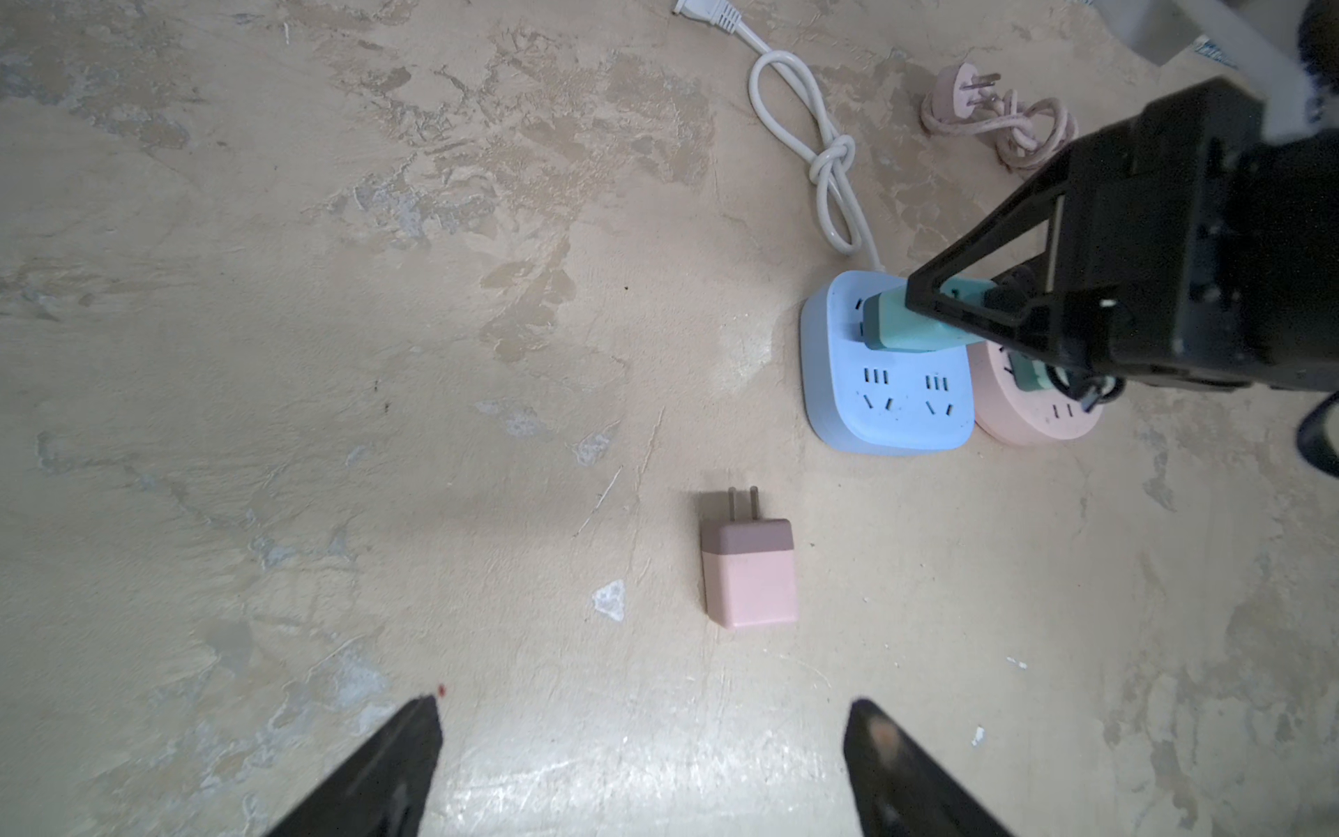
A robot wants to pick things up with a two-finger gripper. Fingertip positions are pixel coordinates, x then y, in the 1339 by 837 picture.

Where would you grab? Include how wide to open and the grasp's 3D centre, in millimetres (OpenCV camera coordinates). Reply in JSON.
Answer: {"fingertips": [[673, 573], [801, 560]], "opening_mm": 73, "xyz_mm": [50, 78, 242]}

